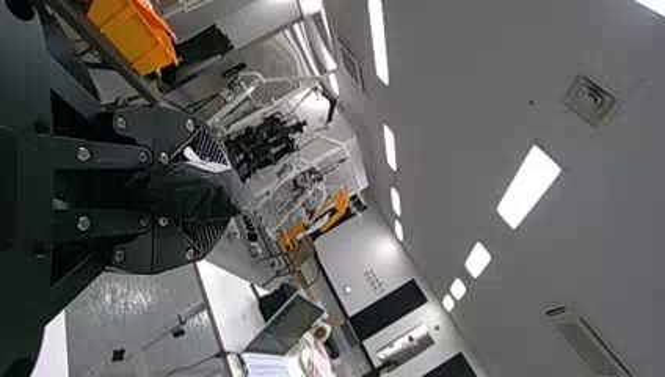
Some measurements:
What is the distance between the spot at (220, 18) and the laptop located at (289, 324), measured point to point?
=> 17.4 ft
Can you measure the spot at (497, 68) to the spot at (640, 198)?
=> 4.1 ft
i need the depth for the laptop located at (289, 324)
=> 3.6 ft
How far is the spot at (279, 261) to the spot at (399, 93)?
=> 10.2 ft
